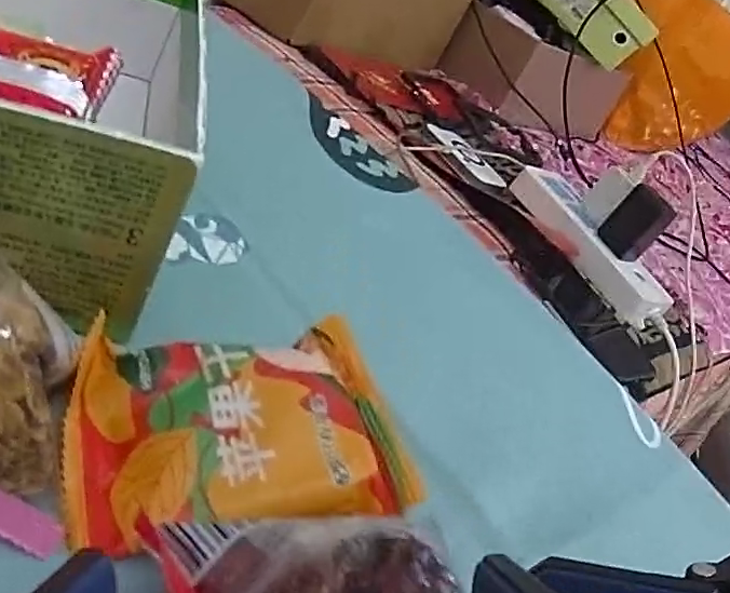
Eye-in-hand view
Input: what is distance between point (269, 359) and point (636, 77)
Answer in centimeters. Tell me briefly.
Output: Estimated: 108.6 cm.
Input: How far is point (621, 497) from me, looking through this camera? Answer in centimeters. Tell me briefly.
Output: 30.6 cm, roughly.
Input: Depth-wise, point (636, 77) or point (53, 339): which comes first? Tell me briefly.
Output: Pretty sure it's point (53, 339).
